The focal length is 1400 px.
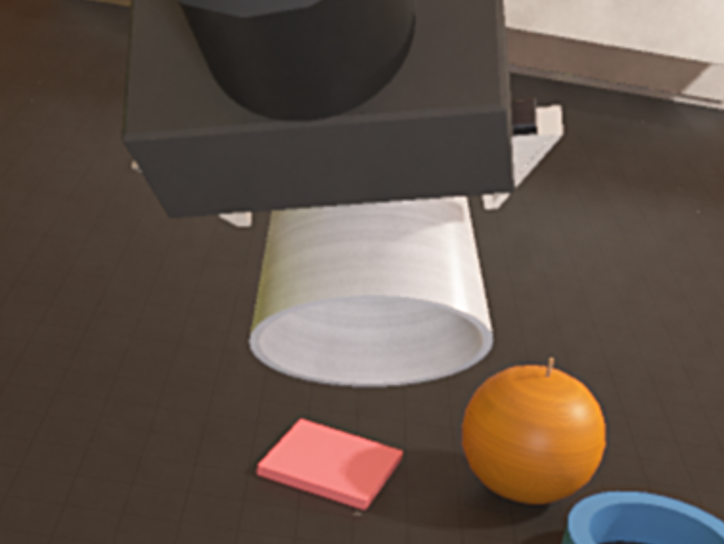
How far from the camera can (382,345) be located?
47.9 cm

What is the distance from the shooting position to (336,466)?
752 millimetres

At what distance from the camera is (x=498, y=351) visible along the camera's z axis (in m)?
0.944

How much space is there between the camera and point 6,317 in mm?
868

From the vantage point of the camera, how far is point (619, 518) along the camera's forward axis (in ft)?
2.404

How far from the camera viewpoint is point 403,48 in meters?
0.349

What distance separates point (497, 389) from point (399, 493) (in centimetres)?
7.7

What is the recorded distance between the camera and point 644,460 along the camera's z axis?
830 mm

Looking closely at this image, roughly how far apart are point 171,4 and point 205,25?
0.183 feet

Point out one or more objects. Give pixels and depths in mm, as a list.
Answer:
- tile (330, 464): 753 mm

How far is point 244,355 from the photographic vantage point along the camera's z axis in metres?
0.874

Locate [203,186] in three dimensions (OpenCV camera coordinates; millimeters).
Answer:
(-43, -23, 383)

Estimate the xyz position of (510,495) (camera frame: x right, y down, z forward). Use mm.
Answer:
(80, 119, 741)
